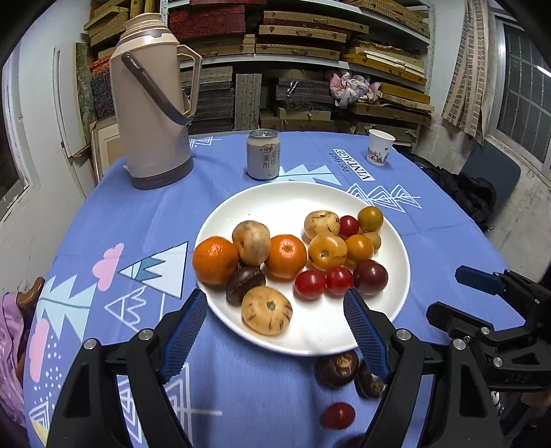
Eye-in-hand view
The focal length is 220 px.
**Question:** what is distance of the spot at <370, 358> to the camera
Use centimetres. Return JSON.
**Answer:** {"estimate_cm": 7.3}

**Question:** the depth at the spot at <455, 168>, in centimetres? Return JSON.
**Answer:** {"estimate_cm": 116.1}

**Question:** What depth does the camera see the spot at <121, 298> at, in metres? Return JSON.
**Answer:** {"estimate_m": 0.204}

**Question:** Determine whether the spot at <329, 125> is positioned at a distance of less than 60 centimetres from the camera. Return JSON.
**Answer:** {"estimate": false}

